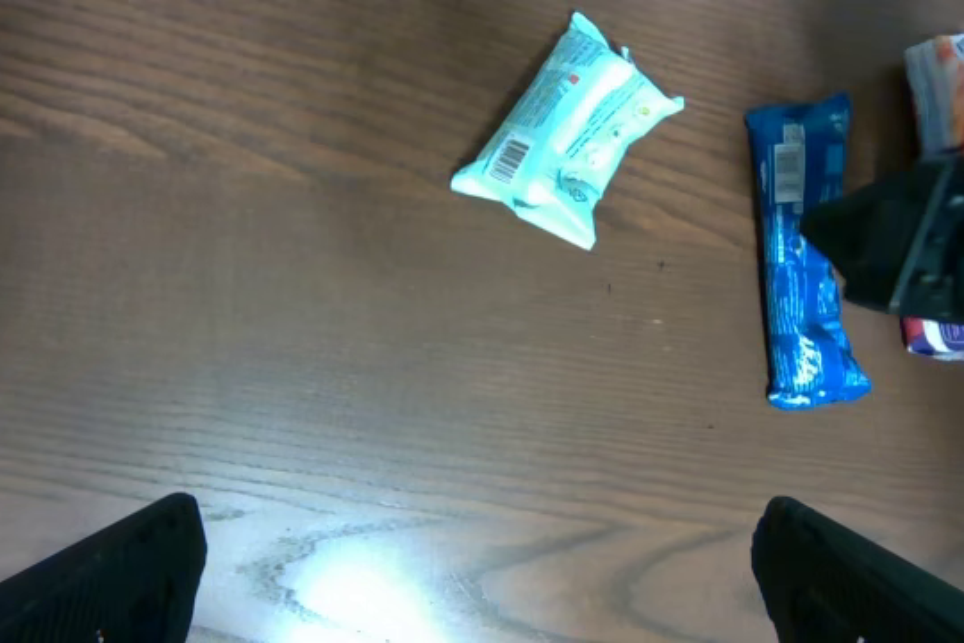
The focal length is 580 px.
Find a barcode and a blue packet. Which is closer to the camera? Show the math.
Barcode: pixel (509, 159), depth ≈ 31.0 cm
Blue packet: pixel (798, 133), depth ≈ 35.3 cm
Compare the depths: 31.0 < 35.3
Closer: barcode
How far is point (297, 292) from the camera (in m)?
0.316
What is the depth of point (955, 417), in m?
0.410
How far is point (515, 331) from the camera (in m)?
0.341
